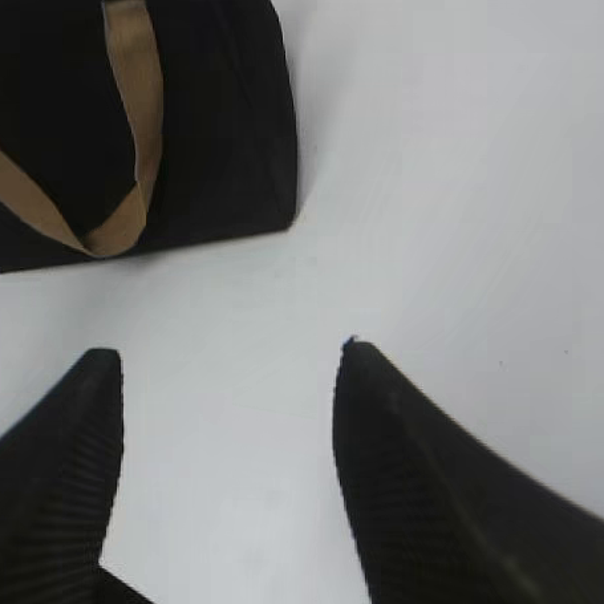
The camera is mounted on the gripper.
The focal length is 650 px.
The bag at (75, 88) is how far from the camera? roughly 362 millimetres
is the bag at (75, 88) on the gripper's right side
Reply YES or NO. NO
